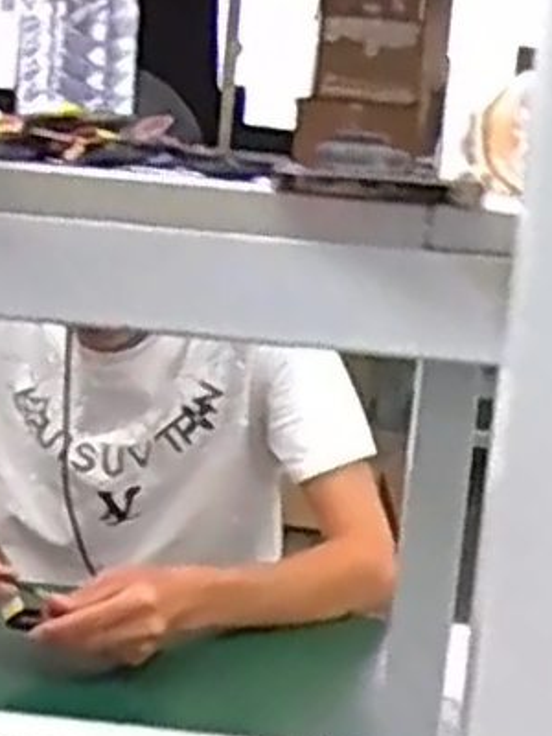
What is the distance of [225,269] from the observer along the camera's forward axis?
455 mm

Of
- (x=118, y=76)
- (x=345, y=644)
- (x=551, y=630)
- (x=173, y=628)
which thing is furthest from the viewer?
(x=345, y=644)

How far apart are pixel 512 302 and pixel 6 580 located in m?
0.678

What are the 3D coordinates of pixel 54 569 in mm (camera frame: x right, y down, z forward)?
(-223, 202, 1318)

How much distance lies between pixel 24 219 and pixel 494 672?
0.737ft

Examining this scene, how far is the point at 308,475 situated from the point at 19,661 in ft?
1.027

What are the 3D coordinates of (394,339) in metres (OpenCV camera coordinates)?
(0.042, -0.010, 0.457)

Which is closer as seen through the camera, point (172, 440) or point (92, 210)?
point (92, 210)

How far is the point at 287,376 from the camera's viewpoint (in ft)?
3.961

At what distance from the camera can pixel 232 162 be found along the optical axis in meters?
0.491

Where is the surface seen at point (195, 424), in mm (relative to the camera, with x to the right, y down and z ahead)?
(-76, 53, 1246)

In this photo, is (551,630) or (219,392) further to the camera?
(219,392)

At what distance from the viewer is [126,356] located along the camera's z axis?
48.23 inches

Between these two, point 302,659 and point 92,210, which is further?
point 302,659

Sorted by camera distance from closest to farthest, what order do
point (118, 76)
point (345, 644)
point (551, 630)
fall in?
point (551, 630) < point (118, 76) < point (345, 644)

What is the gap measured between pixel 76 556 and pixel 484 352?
92.5 cm

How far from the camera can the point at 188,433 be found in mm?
1248

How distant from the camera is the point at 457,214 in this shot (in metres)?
0.448

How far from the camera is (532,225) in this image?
0.436 m

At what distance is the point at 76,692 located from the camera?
3.491 ft

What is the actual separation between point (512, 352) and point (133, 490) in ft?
2.824

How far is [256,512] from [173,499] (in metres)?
0.084

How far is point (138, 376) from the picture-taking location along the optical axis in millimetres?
1229
